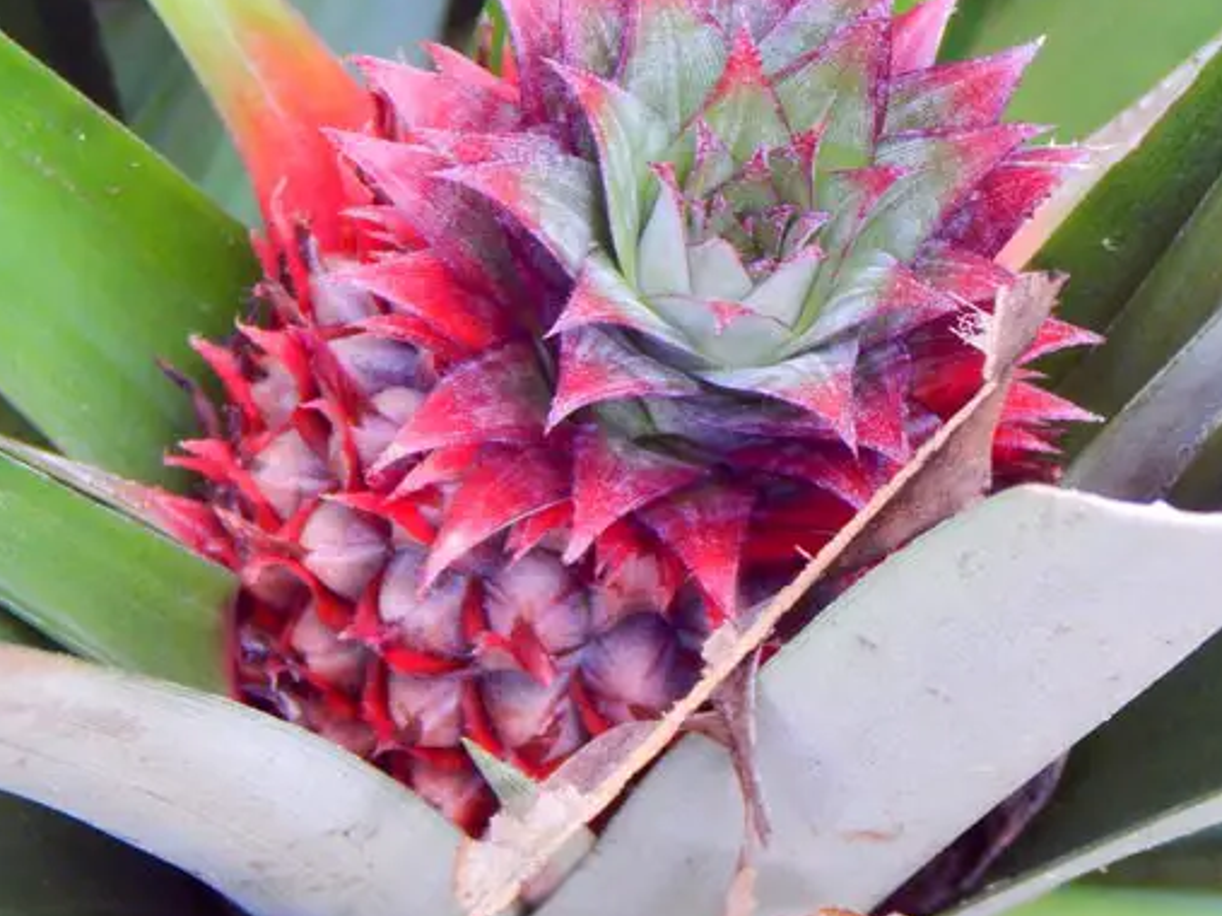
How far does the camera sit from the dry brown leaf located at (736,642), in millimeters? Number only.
307
